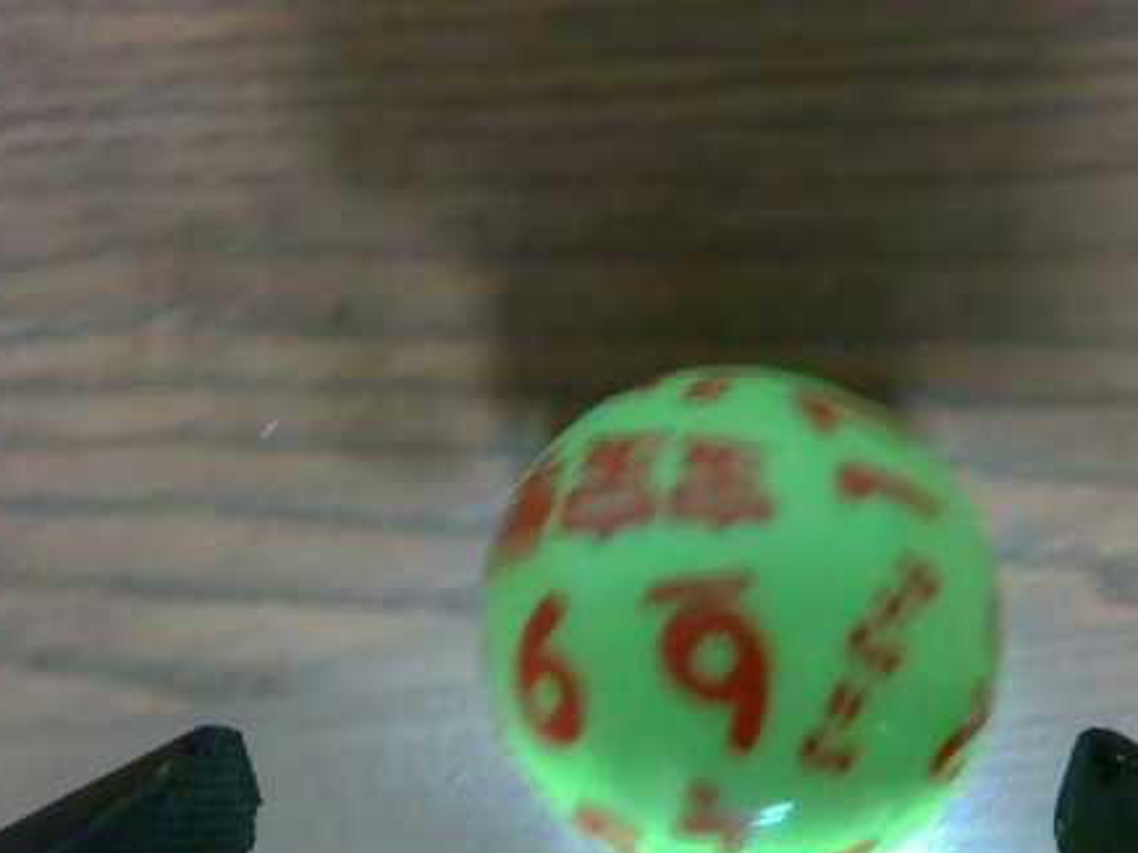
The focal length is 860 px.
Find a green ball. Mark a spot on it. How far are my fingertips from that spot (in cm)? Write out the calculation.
Where the fingertips would meet: at (632, 776), depth ≈ 9.5 cm
Green ball: at (743, 586), depth ≈ 8.6 cm
Ahead = object depth − fingertip depth = 8.6 − 9.5 = -0.9 cm
Right of the fingertips ≈ 1.1 cm
Down from the fingertips ≈ -2.2 cm
Straight-line distance = √(ahead² + right² + down²) = √((-0.9)² + 1.1² + (-2.2)²) = 2.6 cm
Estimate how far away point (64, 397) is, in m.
0.148
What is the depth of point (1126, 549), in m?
0.145
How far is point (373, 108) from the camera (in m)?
0.134
